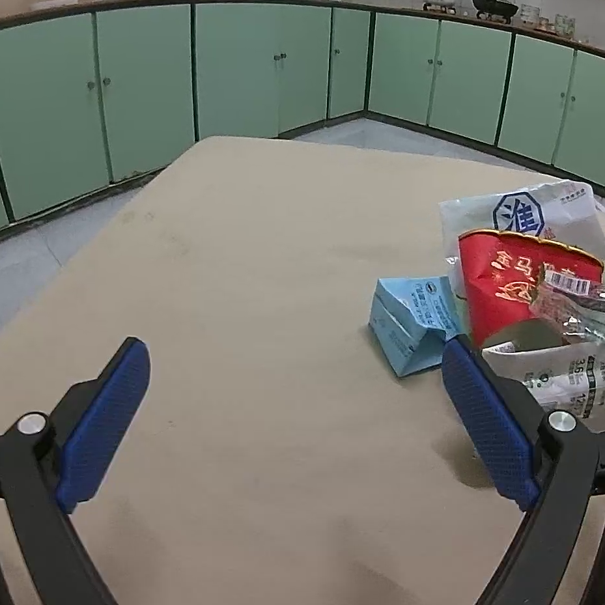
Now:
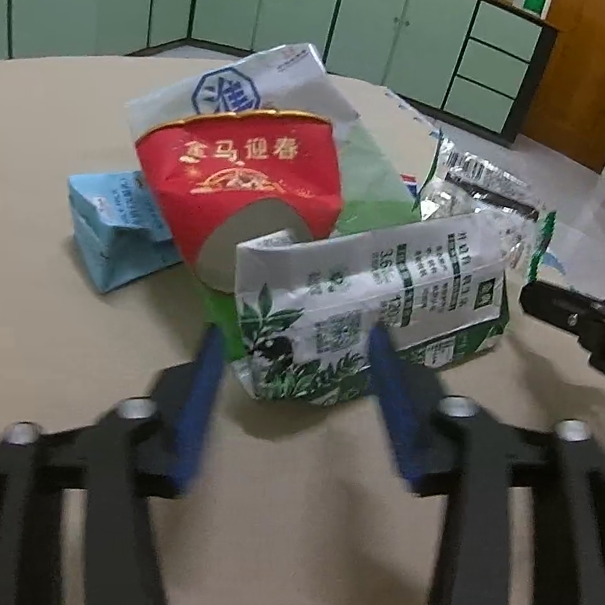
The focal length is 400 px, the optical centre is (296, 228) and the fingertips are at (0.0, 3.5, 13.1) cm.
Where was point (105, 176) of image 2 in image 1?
[404, 280]
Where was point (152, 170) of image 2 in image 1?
[468, 268]
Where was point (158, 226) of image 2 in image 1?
[447, 326]
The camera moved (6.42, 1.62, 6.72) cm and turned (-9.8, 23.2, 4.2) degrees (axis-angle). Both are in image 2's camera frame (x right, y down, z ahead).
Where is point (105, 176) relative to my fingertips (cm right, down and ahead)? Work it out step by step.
Match in image 1: (404, 280)
Lens distortion: too large to triangulate
Depth by eye ≈ 18.7 cm
Right of the camera ≈ -9.8 cm
Down from the camera ≈ -2.7 cm
Offset = (right, down, depth) - fingertips = (-9.8, -2.7, 18.7) - (0.0, 3.5, 13.1) = (-9.8, -6.2, 5.6) cm
Between the fingers? no
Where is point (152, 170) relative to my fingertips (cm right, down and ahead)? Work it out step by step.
Match in image 1: (468, 268)
Lens distortion: too large to triangulate
Depth by eye ≈ 14.7 cm
Right of the camera ≈ -5.6 cm
Down from the camera ≈ -2.2 cm
Offset = (right, down, depth) - fingertips = (-5.6, -2.2, 14.7) - (0.0, 3.5, 13.1) = (-5.6, -5.7, 1.6) cm
Between the fingers? no
